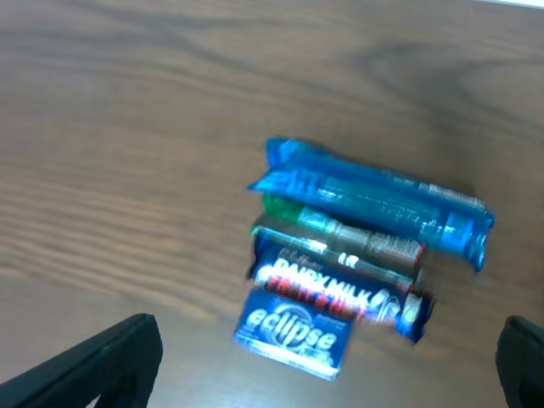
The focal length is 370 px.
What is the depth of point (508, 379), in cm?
8.9
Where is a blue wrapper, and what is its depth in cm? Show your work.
Pixel: (291, 271)
Endpoints: (255, 257), (426, 321)
Apparent size = √((426 - 255)² + (321 - 257)²) = 183 px
Real size ≈ 13.3 cm
Depth = focal length × real size / apparent size = 370 × 13.3 / 183 = 26.9 cm
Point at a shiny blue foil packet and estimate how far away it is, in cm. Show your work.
Pixel: (289, 332)
Endpoints: (242, 314), (344, 352)
Apparent size = √((344 - 242)² + (352 - 314)²) = 109 px
Real size ≈ 7.6 cm
Depth = focal length × real size / apparent size = 370 × 7.6 / 109 = 25.8 cm
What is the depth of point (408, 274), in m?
0.275
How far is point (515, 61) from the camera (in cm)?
34.8
